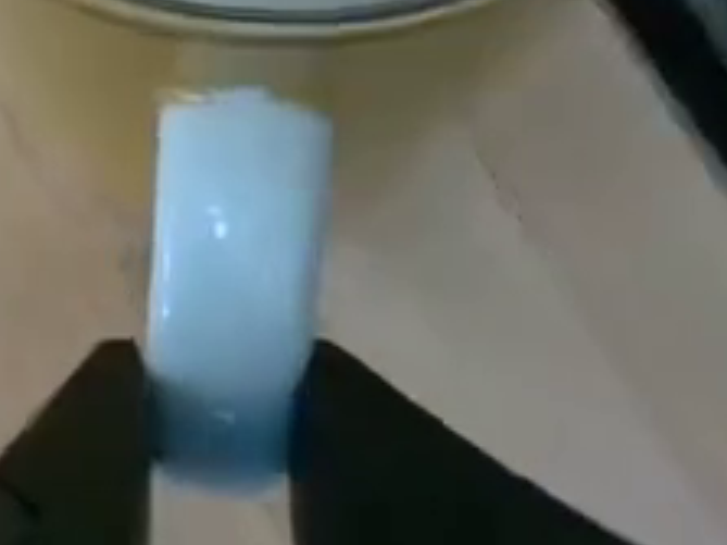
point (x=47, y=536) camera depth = 0.064 meters.
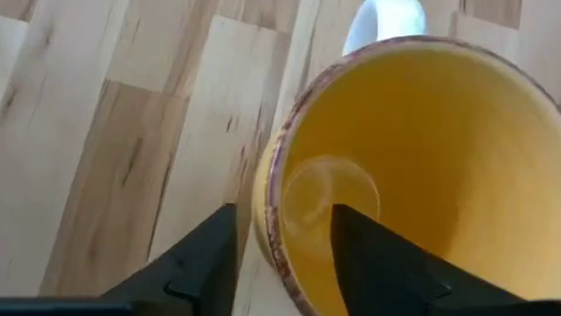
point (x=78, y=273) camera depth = 0.187 meters.
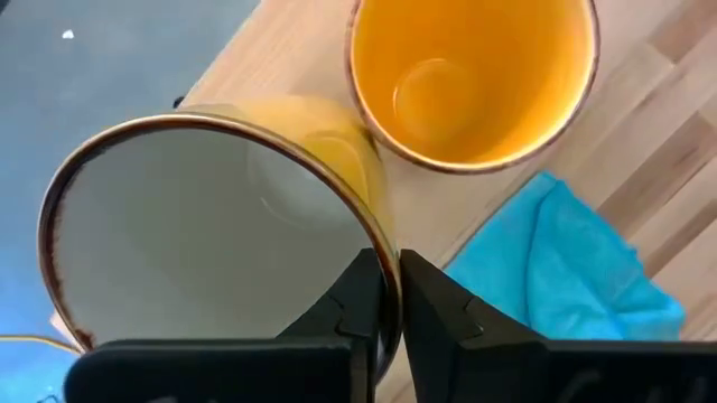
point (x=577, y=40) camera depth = 0.138 meters.
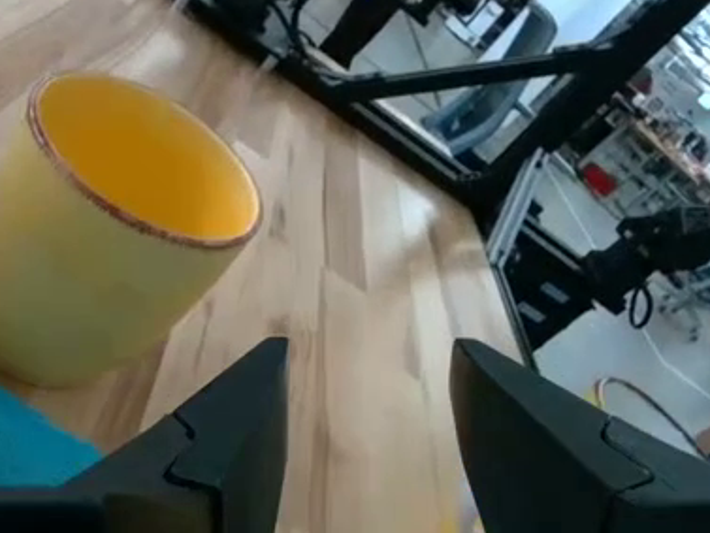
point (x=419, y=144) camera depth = 0.783 meters.
